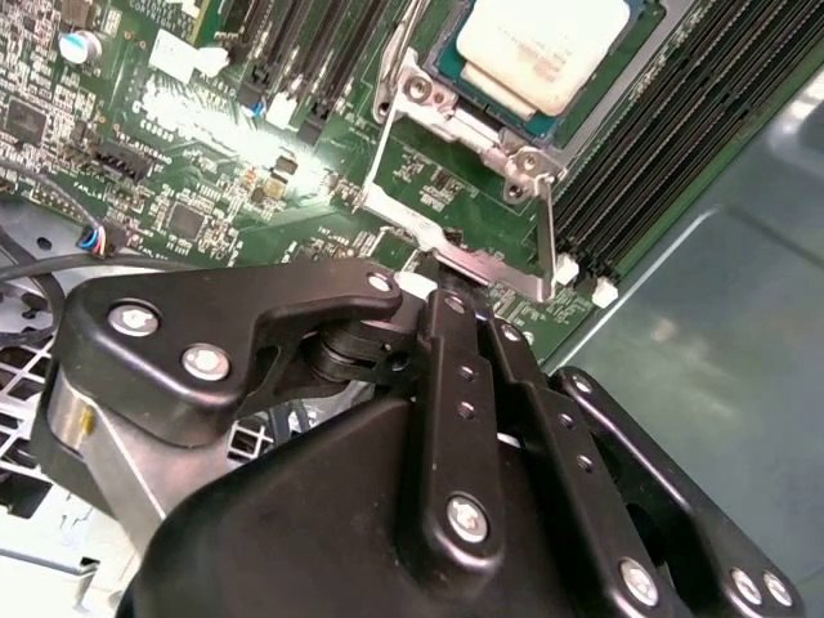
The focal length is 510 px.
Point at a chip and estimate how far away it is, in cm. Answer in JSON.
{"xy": [23, 121], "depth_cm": 17.0}
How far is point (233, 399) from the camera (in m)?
0.069
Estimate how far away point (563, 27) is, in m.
0.155
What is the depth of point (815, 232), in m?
0.150
